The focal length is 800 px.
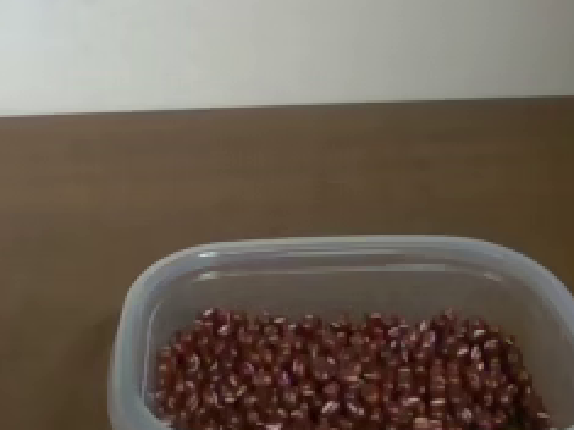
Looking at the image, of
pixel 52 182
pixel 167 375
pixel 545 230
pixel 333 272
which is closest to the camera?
pixel 167 375

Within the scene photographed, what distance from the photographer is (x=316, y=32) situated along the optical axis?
1.982 ft

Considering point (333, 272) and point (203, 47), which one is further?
point (203, 47)

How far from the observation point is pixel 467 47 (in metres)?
0.622

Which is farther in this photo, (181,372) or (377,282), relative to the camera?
(377,282)

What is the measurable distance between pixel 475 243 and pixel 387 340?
5.3cm

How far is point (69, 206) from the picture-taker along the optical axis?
0.491m

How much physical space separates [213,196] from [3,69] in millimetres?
219

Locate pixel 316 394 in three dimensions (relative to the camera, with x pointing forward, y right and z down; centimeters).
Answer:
(28.2, 0.9, 6.3)

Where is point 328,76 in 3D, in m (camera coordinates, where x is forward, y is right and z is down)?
(0.623, 0.031, -0.108)

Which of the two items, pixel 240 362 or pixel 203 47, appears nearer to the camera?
pixel 240 362

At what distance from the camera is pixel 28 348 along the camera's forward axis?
1.229 ft

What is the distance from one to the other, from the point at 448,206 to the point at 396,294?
18.3 cm

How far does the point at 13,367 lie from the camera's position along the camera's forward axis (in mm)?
362

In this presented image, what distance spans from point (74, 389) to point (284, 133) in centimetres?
28.9

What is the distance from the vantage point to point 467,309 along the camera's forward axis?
0.325m

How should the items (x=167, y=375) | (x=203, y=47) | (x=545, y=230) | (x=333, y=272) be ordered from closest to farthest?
(x=167, y=375), (x=333, y=272), (x=545, y=230), (x=203, y=47)

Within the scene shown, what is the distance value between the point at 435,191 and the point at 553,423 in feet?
0.823

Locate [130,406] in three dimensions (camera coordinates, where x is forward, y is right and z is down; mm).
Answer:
(240, -48, 59)

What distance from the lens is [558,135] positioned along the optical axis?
58.6cm

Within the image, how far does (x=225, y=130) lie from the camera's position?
1.938ft

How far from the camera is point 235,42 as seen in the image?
60.1 centimetres

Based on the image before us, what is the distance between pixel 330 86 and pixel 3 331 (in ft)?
1.110
